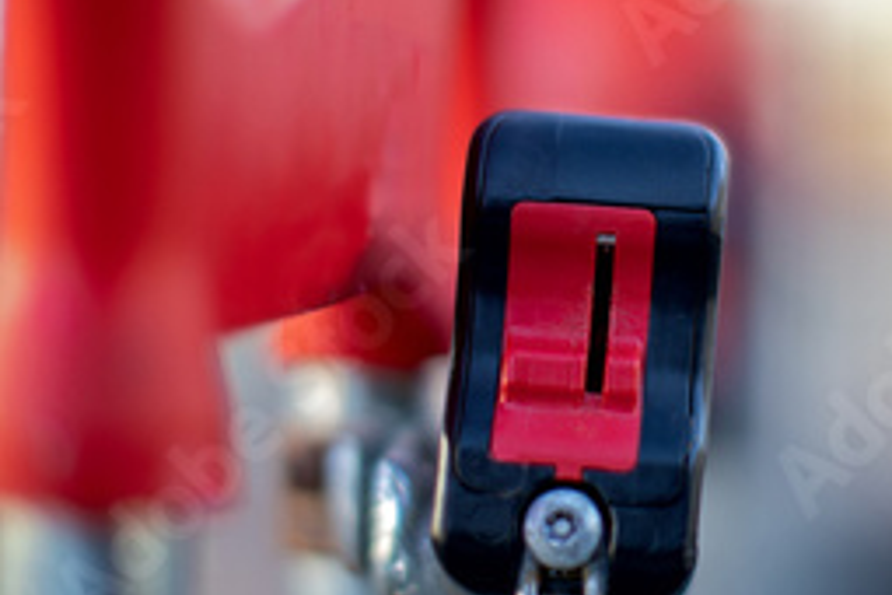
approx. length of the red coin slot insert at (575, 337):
4 cm
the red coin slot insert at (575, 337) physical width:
2 cm
